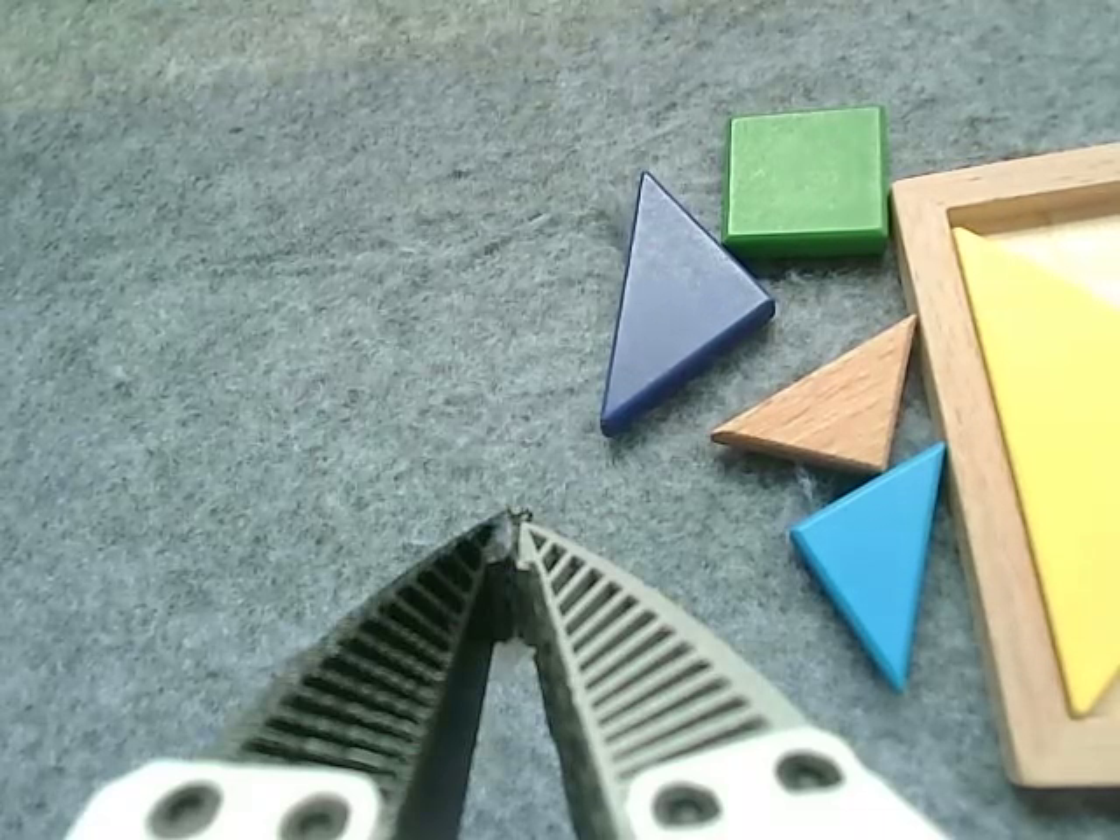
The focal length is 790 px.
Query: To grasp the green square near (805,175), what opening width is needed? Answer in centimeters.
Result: approximately 3.4 cm
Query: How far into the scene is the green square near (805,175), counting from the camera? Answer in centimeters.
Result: approximately 17.5 cm
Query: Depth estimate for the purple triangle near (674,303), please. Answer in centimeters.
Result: approximately 17.3 cm
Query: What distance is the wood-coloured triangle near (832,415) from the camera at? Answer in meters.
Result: approximately 0.156 m
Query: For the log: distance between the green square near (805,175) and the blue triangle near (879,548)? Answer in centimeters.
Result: approximately 8.3 cm
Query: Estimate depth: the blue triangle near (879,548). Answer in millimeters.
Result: approximately 146 mm
